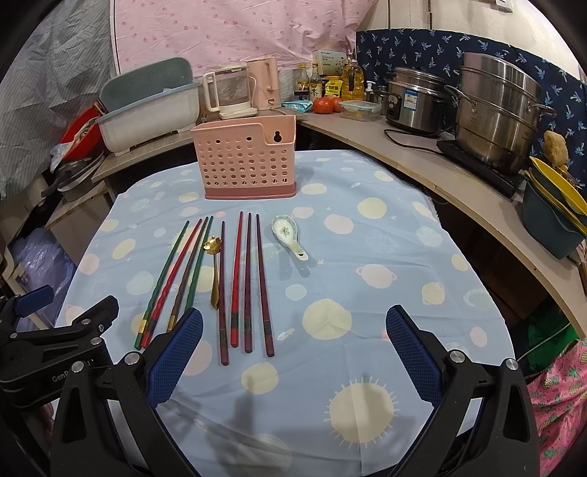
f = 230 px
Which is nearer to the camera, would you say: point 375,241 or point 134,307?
It looks like point 134,307 is nearer.
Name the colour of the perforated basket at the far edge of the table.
Salmon pink
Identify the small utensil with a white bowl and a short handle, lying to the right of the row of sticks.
A soup spoon
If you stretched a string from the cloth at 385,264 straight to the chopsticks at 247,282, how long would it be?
About 7.2 inches, straight-line.
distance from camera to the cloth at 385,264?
Somewhere near 11.5 inches.
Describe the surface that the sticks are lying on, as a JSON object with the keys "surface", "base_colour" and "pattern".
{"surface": "covered table", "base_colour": "light blue-grey", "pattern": "cream dots"}
